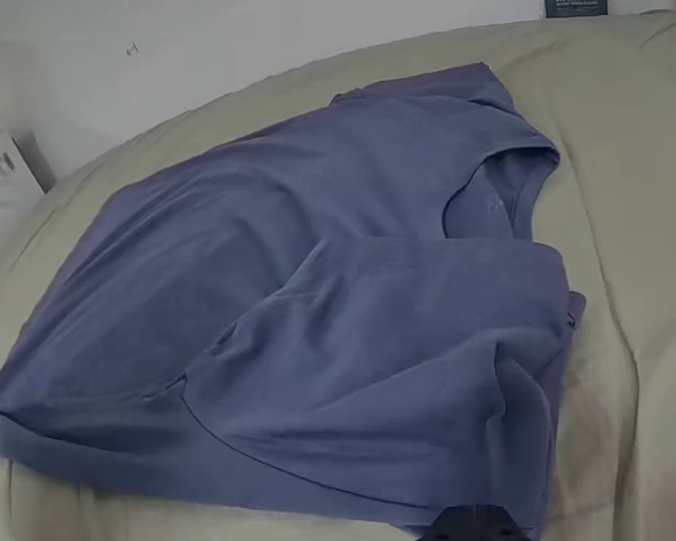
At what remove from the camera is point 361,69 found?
0.762 m

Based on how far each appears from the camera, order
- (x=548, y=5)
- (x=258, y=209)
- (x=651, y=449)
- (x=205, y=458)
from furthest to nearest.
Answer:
(x=548, y=5) → (x=258, y=209) → (x=205, y=458) → (x=651, y=449)

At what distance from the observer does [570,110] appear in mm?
366

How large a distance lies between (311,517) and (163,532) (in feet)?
0.326

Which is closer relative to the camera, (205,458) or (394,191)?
(205,458)

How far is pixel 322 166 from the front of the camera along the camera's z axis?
40.9 centimetres

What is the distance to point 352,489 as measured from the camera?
0.167m

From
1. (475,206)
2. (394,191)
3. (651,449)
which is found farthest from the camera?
(394,191)

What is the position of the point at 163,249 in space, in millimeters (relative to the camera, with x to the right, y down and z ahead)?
(-180, -26, 418)

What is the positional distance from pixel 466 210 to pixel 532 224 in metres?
0.050

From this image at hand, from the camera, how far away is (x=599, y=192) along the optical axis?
26.4 centimetres

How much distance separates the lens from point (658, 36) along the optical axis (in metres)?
0.498

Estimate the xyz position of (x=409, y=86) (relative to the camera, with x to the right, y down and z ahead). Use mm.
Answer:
(74, -227, 487)

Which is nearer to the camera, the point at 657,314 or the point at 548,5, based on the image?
the point at 657,314

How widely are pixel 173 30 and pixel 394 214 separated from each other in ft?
4.013

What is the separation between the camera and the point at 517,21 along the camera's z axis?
86.9cm

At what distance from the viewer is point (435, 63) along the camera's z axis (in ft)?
2.063

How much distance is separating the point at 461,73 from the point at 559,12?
758mm

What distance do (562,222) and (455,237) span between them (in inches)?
2.94

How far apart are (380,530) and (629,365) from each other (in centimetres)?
14.2

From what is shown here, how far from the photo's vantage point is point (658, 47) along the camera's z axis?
1.490 feet

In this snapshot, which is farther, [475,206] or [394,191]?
[394,191]

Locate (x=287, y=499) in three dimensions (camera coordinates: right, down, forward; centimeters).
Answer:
(-3.0, 10.4, 17.9)
